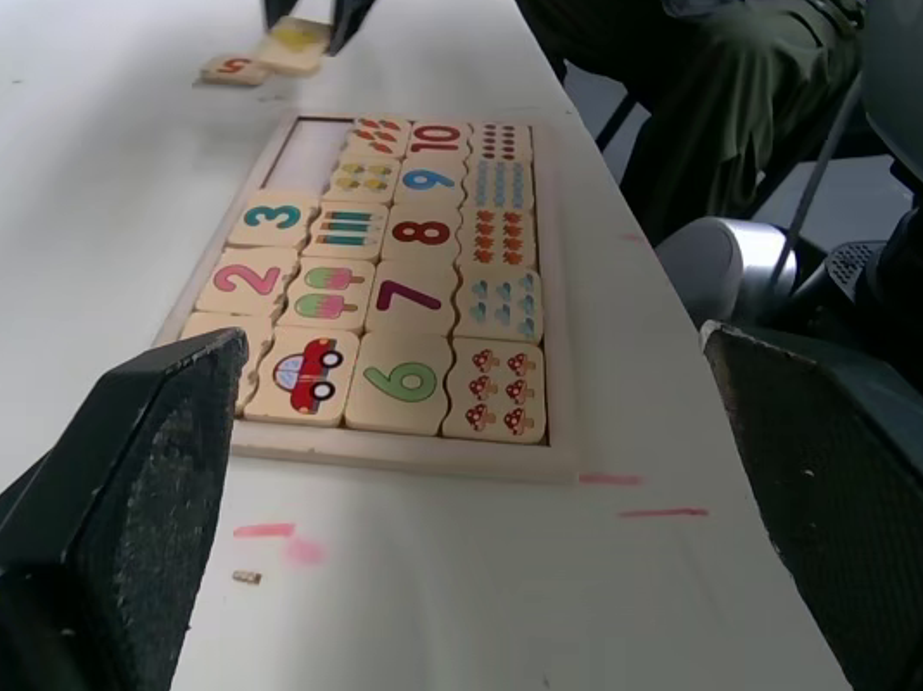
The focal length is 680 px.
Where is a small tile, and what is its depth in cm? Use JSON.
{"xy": [500, 299], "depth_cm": 22.6}
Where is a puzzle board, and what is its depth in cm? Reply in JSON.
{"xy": [384, 256], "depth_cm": 24.4}
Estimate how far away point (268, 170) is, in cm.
29.6
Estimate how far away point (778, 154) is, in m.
0.946
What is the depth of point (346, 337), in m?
0.211
